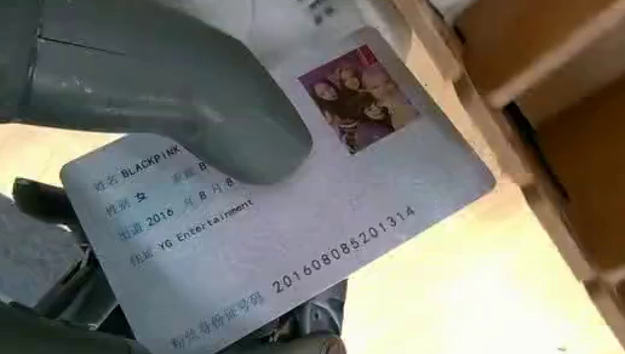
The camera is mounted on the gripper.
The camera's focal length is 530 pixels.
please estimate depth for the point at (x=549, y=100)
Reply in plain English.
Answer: The point at (x=549, y=100) lies at roughly 6 inches from the camera.
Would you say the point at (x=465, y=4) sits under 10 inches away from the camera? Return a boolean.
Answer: True
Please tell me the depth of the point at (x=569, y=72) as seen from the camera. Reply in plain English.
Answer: The distance between the lens and the point at (x=569, y=72) is 6 inches.
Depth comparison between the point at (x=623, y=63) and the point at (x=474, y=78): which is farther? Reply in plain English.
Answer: Ranking the point at (x=623, y=63) and the point at (x=474, y=78) by depth, the farther comes out as the point at (x=623, y=63).
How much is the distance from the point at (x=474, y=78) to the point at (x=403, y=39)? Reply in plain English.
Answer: Taking depth into account, the point at (x=474, y=78) and the point at (x=403, y=39) are 2 inches apart.
